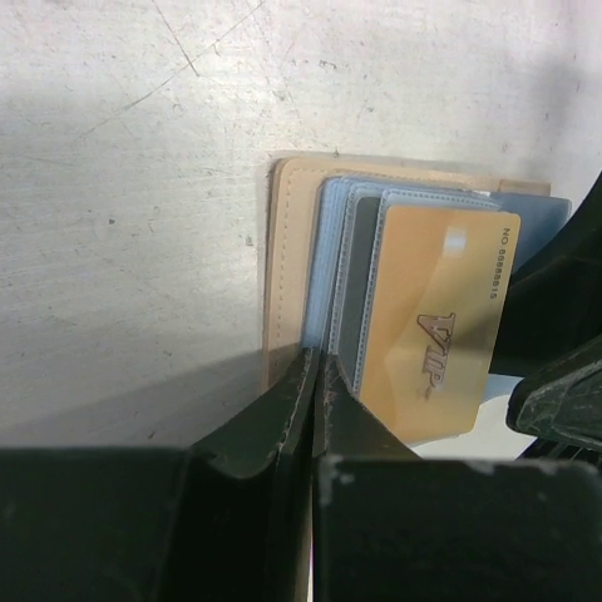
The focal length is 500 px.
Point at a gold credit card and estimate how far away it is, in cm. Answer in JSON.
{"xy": [444, 257], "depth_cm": 15.9}
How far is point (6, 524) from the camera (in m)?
0.031
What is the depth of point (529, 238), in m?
0.210
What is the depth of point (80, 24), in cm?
9.4
